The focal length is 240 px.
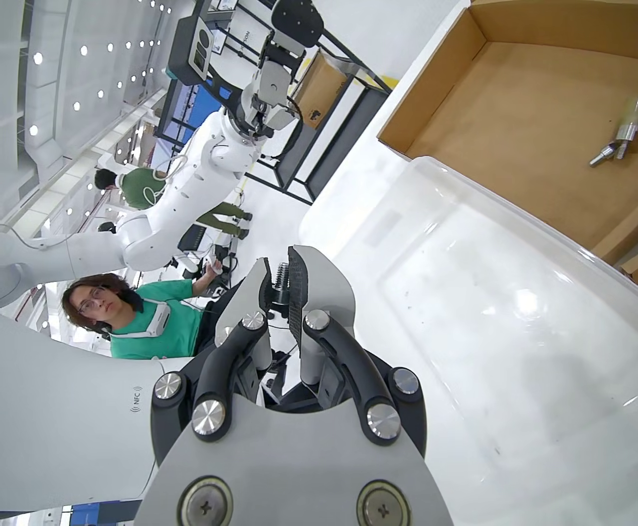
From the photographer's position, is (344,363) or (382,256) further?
(382,256)

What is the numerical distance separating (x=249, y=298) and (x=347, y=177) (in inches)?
19.28

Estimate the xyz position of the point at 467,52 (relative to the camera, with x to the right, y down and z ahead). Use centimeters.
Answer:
(23.7, -29.2, 31.5)

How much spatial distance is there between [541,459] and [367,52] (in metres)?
2.29

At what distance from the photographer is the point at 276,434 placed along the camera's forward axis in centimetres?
5.6

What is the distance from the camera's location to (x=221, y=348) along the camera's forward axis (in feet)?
0.25

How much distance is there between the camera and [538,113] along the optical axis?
0.821 ft

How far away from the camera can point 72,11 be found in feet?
8.78

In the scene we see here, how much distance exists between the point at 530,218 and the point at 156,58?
6.34m

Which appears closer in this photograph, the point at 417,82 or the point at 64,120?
the point at 417,82

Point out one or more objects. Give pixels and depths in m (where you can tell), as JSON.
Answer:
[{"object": "small metal fitting", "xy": [614, 145]}, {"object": "tray", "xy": [439, 172], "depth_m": 0.338}]

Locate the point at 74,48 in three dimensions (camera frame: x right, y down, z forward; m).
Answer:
(-3.211, -2.884, 3.005)

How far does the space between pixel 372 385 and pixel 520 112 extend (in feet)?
1.26

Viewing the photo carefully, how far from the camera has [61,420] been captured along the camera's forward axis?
0.28 metres

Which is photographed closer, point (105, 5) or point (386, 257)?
point (386, 257)

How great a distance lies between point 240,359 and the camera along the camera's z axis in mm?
77

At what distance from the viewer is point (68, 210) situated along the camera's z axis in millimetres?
3475

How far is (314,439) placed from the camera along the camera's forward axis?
55mm
